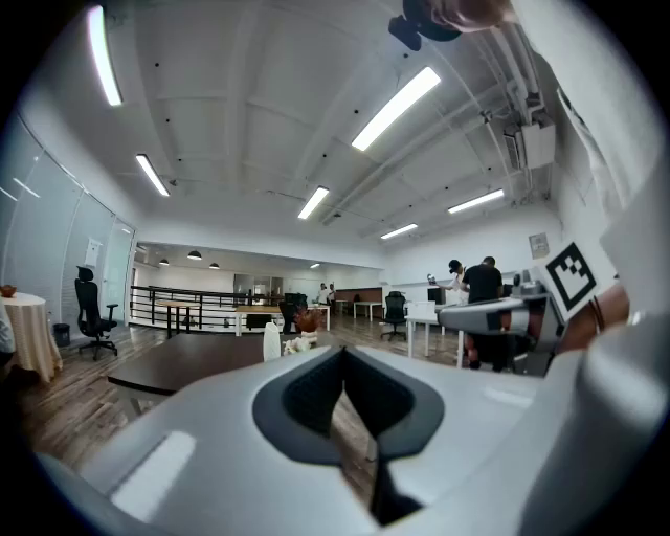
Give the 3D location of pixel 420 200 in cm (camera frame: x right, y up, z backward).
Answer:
(205.9, 171.3, -353.8)

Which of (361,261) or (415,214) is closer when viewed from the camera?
(415,214)

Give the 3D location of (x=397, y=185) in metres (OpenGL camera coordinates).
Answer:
(1.308, 1.841, -3.162)

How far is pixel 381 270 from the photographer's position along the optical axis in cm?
617.1

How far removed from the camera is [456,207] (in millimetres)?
2789

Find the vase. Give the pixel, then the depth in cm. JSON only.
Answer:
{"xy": [271, 341], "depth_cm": 60.1}

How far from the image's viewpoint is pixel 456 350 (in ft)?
7.411

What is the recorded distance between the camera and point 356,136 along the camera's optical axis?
1.489 m

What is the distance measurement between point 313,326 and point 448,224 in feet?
16.846

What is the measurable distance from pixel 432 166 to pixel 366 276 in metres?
5.411

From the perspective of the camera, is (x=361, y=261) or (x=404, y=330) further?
(x=361, y=261)

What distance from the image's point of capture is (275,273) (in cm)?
558.6

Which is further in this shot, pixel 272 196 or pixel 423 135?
pixel 272 196

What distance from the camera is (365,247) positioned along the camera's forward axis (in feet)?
18.557

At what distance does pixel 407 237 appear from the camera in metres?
5.382

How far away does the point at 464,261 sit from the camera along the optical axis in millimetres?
3791

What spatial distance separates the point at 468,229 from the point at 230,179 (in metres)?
6.321

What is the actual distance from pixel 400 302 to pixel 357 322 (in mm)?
2175

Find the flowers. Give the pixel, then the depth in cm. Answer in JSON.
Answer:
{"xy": [302, 341], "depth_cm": 78.1}
